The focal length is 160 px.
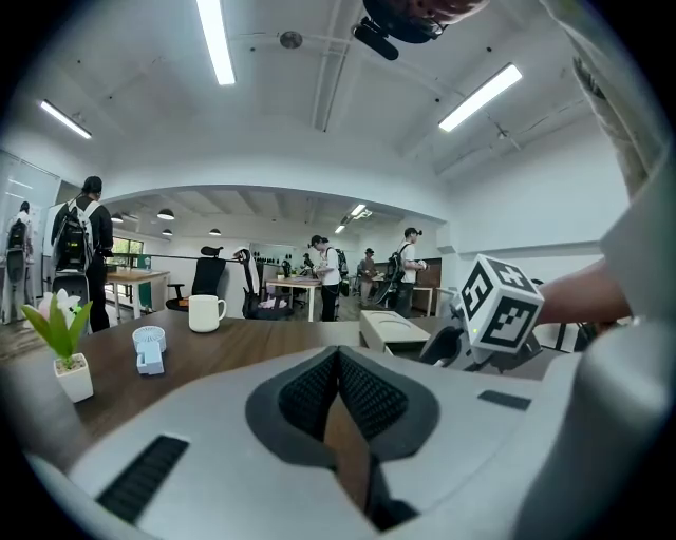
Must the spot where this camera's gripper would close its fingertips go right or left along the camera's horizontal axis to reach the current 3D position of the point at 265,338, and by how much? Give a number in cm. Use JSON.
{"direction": "left", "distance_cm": 20.4}

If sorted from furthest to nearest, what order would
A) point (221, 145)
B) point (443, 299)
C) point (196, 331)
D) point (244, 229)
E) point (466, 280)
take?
point (244, 229) → point (443, 299) → point (221, 145) → point (196, 331) → point (466, 280)

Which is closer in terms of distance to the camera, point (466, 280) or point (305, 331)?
point (466, 280)

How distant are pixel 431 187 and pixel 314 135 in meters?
2.468

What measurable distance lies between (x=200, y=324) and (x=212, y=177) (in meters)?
2.752

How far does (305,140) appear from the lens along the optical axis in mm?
2226

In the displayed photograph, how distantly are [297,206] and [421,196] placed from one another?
3624 millimetres

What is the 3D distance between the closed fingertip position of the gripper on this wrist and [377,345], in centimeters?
24.0

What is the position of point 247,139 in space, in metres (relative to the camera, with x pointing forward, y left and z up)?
(2.011, 1.481, 2.166)

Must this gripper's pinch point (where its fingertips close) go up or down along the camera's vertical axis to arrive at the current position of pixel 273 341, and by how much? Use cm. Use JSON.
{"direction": "down", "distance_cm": 13.9}

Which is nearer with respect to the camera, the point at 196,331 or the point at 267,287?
the point at 196,331

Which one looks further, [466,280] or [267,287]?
[267,287]

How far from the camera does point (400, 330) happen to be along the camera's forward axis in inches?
13.42

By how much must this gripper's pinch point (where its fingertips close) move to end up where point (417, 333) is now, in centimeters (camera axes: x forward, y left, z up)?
(20.6, -17.2, -9.0)

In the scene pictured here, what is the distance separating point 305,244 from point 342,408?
17.520 ft

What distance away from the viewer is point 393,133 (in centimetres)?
226.0

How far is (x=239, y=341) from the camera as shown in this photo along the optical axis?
351 millimetres

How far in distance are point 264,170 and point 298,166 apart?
533 mm

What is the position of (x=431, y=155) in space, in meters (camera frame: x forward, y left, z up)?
(2.499, -1.896, 2.275)

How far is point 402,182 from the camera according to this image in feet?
8.627

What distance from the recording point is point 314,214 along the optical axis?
5182 mm

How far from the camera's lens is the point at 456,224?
280.5 cm

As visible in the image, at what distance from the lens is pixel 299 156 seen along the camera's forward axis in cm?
222.2

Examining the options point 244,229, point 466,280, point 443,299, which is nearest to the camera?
point 466,280

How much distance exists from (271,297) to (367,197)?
216.0cm

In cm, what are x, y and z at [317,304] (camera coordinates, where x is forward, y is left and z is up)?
(420.8, 51.5, -95.4)

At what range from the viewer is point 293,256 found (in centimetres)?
519.5
